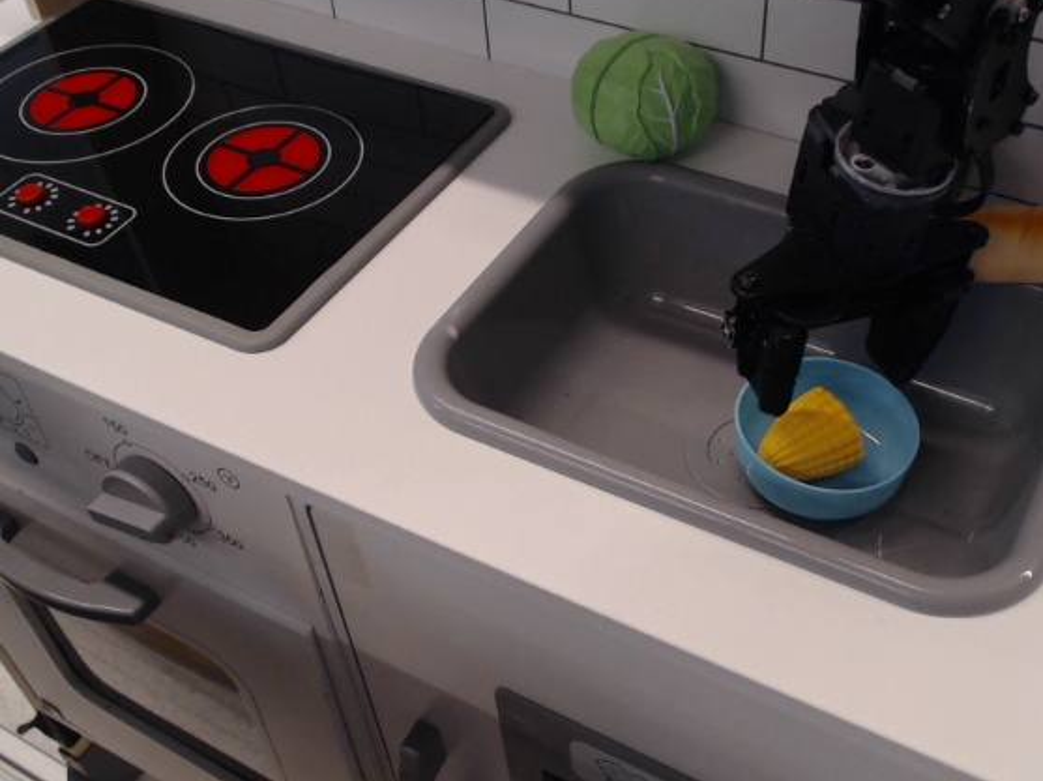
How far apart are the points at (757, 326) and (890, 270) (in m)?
0.049
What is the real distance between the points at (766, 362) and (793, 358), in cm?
1.0
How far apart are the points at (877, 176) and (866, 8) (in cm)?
5.1
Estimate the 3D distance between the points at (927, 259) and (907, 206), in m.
0.037
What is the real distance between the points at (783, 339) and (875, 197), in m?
0.061
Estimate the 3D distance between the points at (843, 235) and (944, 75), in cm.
6.5
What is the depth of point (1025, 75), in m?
0.342
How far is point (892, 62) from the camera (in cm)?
33.9
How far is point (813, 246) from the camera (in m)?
0.404
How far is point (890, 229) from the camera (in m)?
0.378
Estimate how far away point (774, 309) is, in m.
0.398
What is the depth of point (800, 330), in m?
0.402
